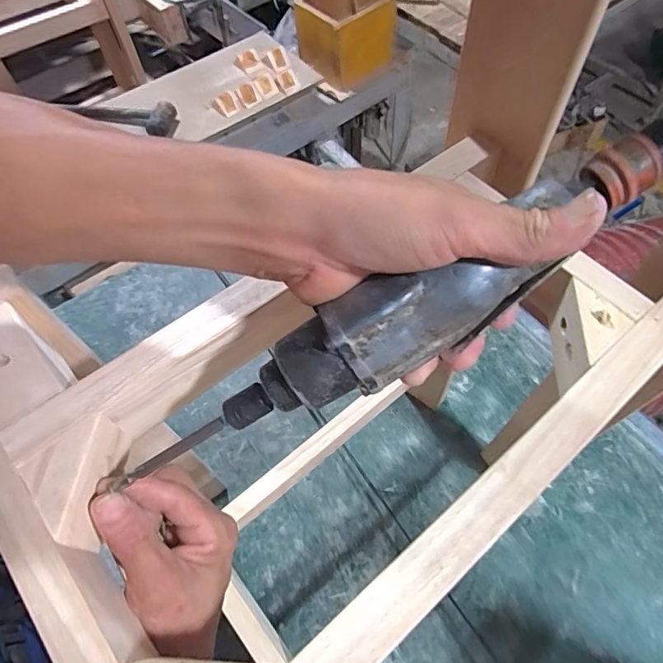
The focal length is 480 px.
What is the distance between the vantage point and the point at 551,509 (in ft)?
2.454

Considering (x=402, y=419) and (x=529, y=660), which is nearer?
(x=529, y=660)

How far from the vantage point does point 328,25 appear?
1250mm

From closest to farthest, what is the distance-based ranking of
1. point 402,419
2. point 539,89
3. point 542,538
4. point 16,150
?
1. point 16,150
2. point 539,89
3. point 542,538
4. point 402,419

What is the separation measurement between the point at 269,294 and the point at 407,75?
129.3cm

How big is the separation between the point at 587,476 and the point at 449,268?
0.727 meters

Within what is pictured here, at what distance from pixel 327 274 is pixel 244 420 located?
91mm

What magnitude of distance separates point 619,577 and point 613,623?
6.5 centimetres

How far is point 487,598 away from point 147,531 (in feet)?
1.961

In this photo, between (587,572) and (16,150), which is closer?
(16,150)

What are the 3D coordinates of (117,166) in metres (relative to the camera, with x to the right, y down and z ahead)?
(-0.097, -0.074, 0.226)

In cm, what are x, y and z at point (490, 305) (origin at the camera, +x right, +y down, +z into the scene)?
(7.7, -1.2, 23.4)

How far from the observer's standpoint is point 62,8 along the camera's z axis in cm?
140.8

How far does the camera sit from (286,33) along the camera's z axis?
1.361 m

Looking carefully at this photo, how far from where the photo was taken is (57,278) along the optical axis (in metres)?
1.103

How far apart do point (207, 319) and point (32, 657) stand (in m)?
0.325

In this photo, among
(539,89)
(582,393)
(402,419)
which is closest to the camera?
(582,393)

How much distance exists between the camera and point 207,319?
0.313 metres

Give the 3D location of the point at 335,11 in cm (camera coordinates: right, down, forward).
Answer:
(1.3, -85.5, 133.5)

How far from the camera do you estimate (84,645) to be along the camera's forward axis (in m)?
0.222

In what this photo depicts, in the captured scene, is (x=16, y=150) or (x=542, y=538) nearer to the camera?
(x=16, y=150)

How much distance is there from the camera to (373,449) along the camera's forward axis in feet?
2.786

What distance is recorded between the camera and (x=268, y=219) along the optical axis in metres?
0.219
